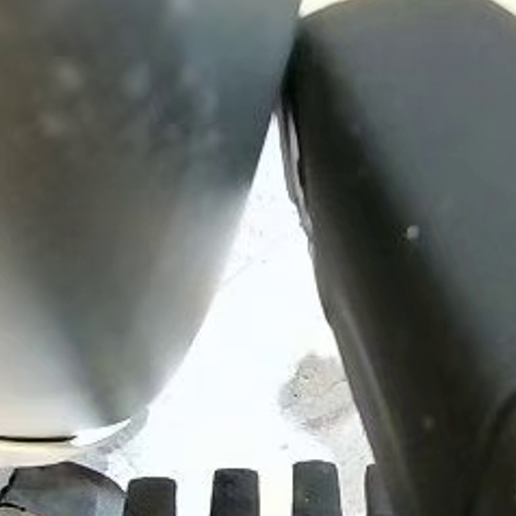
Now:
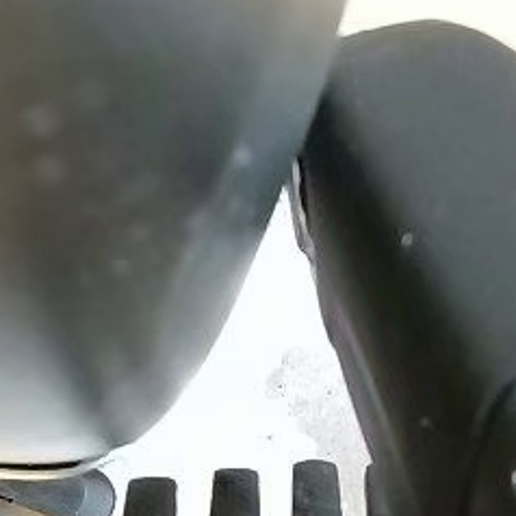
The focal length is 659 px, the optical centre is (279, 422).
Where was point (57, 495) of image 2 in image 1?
[70, 504]
